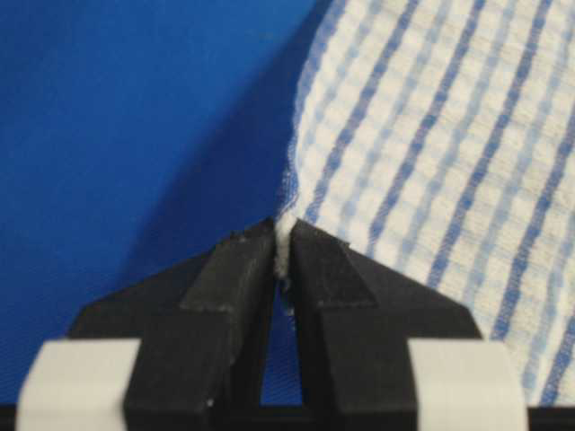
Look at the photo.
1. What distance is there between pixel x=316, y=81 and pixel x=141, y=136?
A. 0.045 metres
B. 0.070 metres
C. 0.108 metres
B. 0.070 metres
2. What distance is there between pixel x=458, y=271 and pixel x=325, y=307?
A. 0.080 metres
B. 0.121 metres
B. 0.121 metres
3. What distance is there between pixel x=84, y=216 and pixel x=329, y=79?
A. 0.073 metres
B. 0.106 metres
B. 0.106 metres
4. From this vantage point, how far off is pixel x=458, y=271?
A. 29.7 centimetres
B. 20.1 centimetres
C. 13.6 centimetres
B. 20.1 centimetres
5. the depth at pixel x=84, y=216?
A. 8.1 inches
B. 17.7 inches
A. 8.1 inches
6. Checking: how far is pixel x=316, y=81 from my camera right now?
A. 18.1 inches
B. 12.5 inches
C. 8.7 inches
C. 8.7 inches
